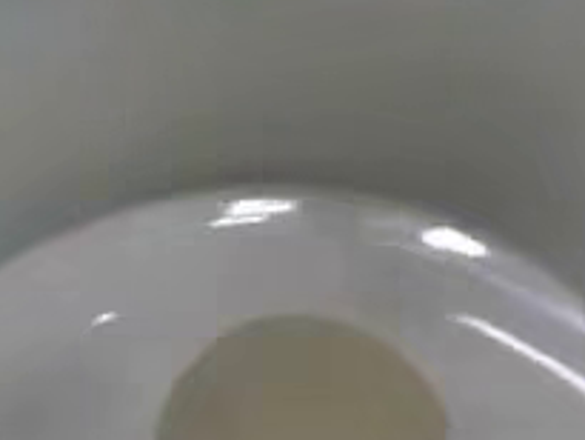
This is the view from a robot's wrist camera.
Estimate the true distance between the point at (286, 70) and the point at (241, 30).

Estimated: 20 millimeters.

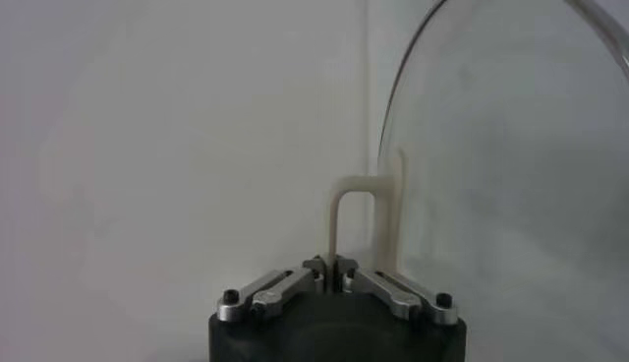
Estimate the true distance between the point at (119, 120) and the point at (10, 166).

Estimated: 163 millimeters.

